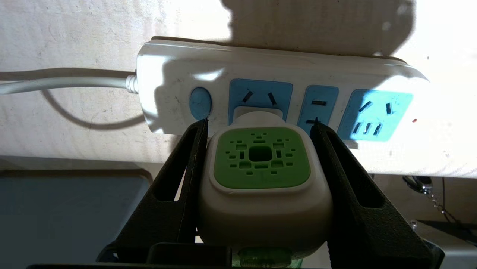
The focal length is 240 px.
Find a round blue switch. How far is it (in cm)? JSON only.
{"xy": [199, 100], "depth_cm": 13.8}
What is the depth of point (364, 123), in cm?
14.3
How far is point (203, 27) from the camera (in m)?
0.15
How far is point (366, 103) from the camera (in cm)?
13.6
